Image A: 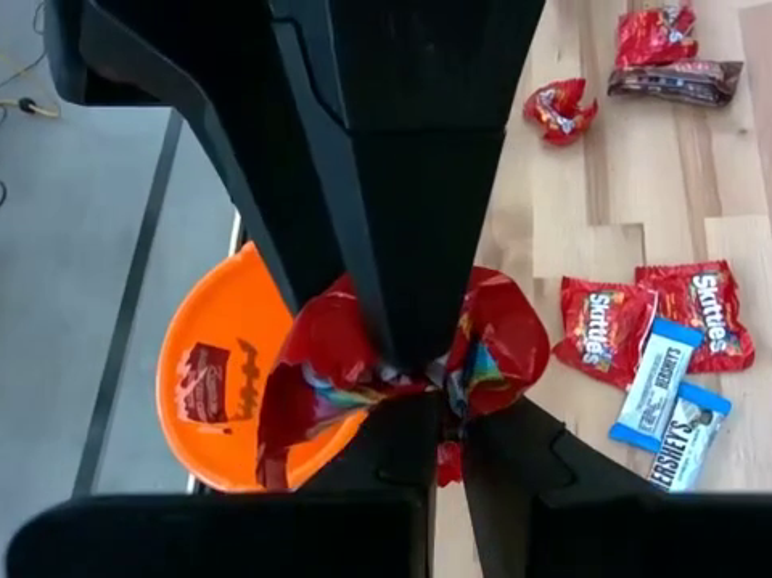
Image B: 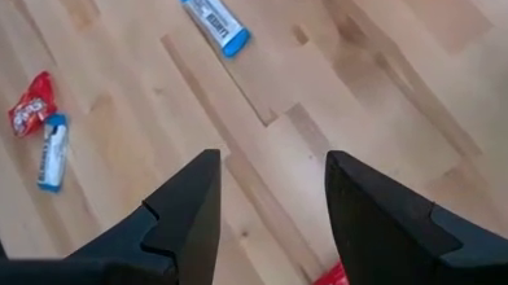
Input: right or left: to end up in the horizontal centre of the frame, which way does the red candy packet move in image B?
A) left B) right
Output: B
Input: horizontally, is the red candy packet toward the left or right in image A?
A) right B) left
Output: A
